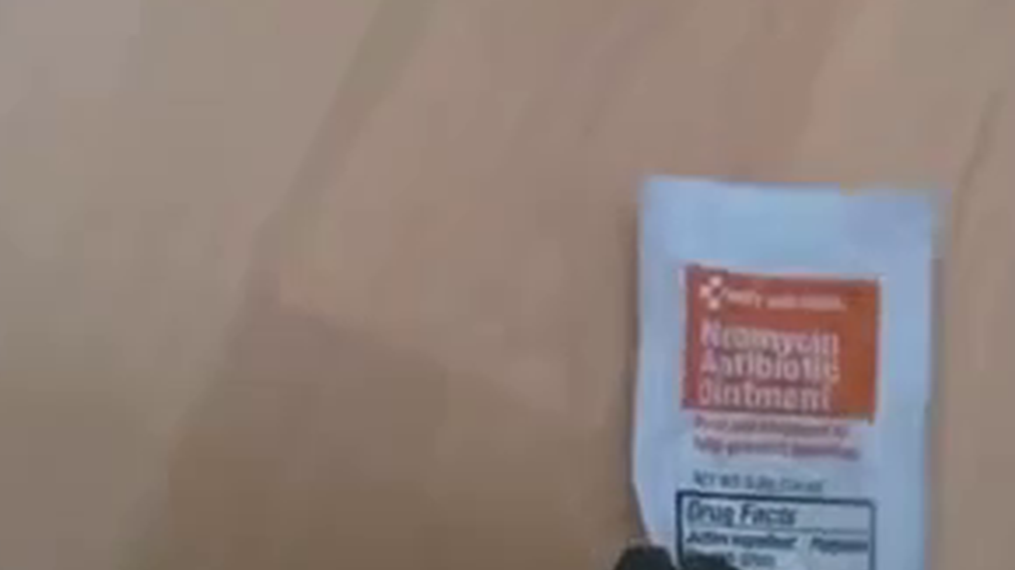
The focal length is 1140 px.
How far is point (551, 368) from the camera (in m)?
0.118
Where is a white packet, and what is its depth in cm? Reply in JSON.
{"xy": [782, 267], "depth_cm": 12.1}
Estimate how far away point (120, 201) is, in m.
0.117
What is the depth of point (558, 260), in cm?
12.0
